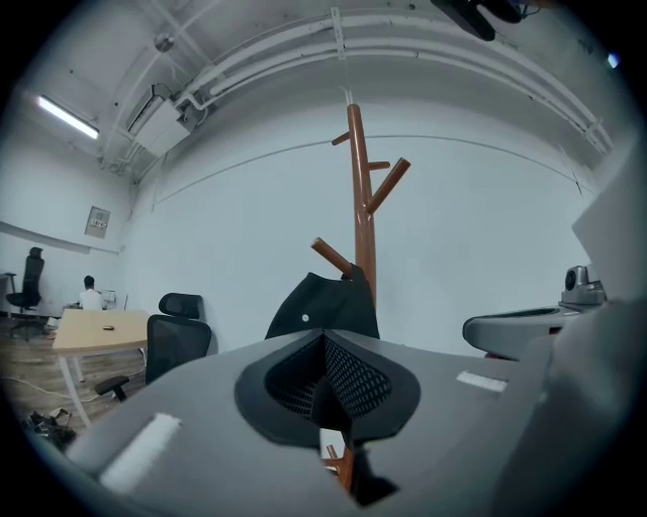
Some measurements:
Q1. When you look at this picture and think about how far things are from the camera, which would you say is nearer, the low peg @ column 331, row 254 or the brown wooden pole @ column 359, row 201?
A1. The low peg.

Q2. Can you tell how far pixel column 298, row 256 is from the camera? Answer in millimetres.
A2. 754 mm.

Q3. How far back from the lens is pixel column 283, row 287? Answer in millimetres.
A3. 744 mm.

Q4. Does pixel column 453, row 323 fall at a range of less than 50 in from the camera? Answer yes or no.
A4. Yes.

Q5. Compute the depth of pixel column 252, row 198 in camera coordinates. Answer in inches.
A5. 35.5 in.

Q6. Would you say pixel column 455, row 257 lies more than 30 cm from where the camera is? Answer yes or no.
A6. Yes.

